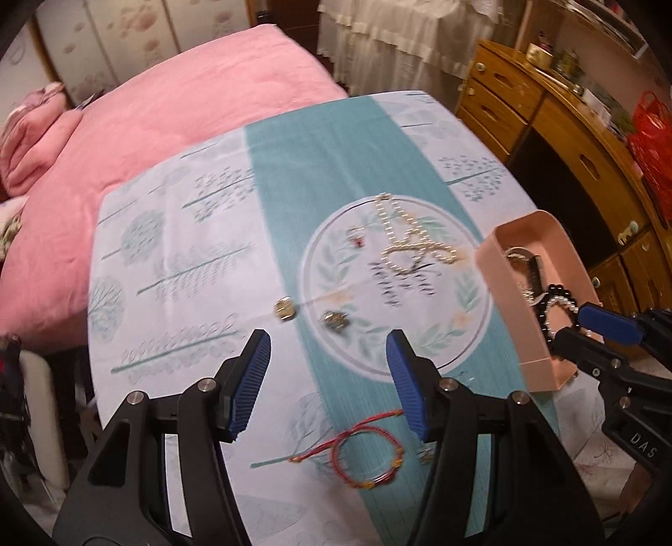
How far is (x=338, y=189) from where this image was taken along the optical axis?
30.1cm

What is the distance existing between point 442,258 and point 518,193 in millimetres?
194

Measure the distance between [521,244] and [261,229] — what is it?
12.53 inches

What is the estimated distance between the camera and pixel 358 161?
321mm

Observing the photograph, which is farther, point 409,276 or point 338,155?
point 338,155

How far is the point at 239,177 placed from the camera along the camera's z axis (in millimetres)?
318

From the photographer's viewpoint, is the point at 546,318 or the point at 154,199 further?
the point at 154,199

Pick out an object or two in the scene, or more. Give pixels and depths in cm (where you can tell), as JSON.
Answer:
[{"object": "little ring", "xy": [358, 240]}, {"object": "red string bracelet", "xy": [366, 458]}, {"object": "pearl necklace", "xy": [410, 246]}, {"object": "small gold charm", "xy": [284, 309], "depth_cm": 23.8}, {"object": "bench", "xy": [177, 235], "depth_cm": 28.3}, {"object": "pink tray", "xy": [510, 290], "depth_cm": 20.6}]

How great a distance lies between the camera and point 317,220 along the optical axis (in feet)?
0.93

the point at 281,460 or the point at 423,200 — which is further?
the point at 423,200

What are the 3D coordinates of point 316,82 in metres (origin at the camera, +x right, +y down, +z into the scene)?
(-0.043, -0.558, 0.652)

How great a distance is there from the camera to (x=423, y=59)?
2.529ft

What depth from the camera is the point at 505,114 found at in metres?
0.65

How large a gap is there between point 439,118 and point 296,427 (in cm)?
48.9

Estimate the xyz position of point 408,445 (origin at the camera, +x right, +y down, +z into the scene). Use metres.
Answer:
(0.070, 0.162, 0.182)

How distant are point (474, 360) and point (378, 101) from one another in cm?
43.0

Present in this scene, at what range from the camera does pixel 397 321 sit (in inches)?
9.16

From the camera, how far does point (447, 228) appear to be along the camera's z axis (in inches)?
10.80
